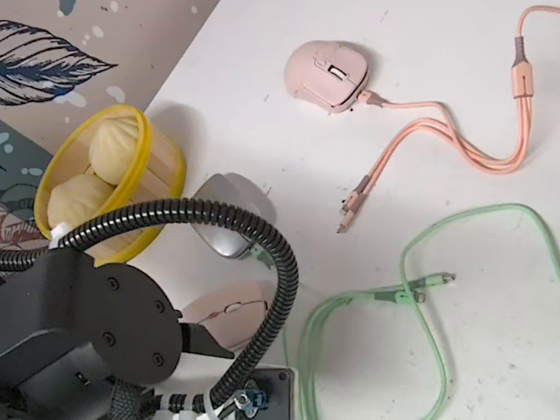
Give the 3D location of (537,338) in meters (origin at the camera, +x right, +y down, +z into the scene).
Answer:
(0.168, 0.078, 0.352)

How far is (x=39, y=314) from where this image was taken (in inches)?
9.24

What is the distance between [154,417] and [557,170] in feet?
1.044

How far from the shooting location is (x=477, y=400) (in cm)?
35.5

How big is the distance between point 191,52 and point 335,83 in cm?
29.6

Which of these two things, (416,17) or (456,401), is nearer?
(456,401)

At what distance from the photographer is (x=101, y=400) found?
0.258 meters

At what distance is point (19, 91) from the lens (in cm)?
73.8

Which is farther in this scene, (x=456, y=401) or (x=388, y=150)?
(x=388, y=150)

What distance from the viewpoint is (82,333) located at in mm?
238

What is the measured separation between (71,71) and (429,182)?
514 millimetres

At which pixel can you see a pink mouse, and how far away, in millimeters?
(329,76), 549 millimeters

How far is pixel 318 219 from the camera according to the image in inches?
20.03

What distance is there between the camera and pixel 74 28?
0.761 m

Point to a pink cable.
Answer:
(522, 102)

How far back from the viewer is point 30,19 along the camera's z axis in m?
0.728

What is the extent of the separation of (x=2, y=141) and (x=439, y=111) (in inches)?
21.02

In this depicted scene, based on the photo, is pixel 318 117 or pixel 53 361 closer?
pixel 53 361

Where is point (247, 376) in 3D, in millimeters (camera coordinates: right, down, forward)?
(-18, 94, 341)
